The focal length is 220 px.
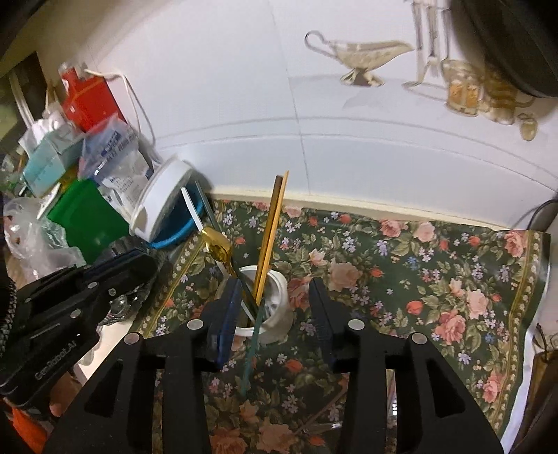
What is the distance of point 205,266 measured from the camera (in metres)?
0.404

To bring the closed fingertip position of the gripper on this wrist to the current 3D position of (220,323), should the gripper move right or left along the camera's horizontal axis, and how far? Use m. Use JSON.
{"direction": "left", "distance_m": 0.022}

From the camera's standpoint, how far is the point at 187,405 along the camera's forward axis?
4.3 cm

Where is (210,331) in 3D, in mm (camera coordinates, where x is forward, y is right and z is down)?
(76, -25, 40)

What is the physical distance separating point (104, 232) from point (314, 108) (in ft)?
1.585

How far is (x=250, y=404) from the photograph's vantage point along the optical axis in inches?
9.09

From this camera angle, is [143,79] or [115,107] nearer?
[143,79]

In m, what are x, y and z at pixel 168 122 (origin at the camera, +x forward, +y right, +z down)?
(0.366, -0.215, -0.224)

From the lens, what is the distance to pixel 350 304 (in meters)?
0.298

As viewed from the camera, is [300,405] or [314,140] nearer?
[300,405]

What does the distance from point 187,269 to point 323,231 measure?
0.280 metres

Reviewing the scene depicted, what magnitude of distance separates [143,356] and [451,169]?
0.394 m

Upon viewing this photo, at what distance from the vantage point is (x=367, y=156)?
0.293 m

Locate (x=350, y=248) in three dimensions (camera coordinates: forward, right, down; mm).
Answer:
(355, 135, 31)

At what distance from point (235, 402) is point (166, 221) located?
1.238 feet

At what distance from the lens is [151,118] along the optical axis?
1.207 ft

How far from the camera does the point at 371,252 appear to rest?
1.118 feet

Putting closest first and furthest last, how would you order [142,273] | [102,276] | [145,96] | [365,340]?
1. [365,340]
2. [102,276]
3. [142,273]
4. [145,96]

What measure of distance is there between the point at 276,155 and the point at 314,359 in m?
0.330

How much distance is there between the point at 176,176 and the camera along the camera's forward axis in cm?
35.6

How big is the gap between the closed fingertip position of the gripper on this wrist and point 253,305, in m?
0.154

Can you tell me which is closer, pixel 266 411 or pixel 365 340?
pixel 365 340

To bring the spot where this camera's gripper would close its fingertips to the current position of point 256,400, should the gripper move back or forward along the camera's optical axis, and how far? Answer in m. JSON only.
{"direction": "forward", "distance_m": 0.104}

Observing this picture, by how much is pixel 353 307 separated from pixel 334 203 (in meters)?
0.187

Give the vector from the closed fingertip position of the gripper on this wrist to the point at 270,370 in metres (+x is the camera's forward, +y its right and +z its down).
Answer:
(0.132, -0.005, 0.162)

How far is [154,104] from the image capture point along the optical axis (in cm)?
33.4

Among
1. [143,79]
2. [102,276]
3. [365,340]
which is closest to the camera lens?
[365,340]
